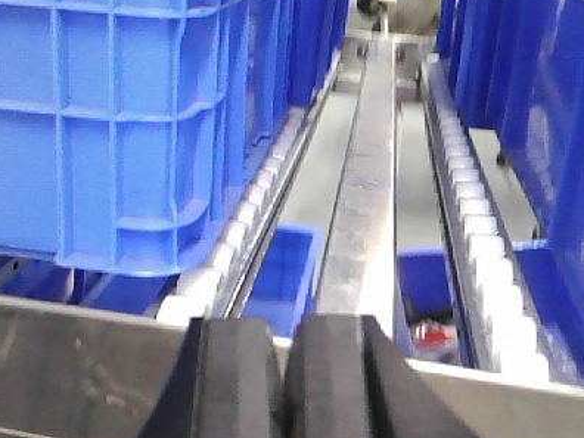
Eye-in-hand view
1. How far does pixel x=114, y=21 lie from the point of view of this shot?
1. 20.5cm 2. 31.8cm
2
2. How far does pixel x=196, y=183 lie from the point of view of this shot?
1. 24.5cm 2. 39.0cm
2
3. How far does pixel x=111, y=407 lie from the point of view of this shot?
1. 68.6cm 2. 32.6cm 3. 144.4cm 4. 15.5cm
2
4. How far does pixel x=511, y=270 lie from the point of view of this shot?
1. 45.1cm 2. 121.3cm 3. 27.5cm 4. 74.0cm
1
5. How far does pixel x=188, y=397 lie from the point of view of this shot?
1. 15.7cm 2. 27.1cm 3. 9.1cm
3
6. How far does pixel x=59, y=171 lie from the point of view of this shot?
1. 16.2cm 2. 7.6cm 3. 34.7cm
3
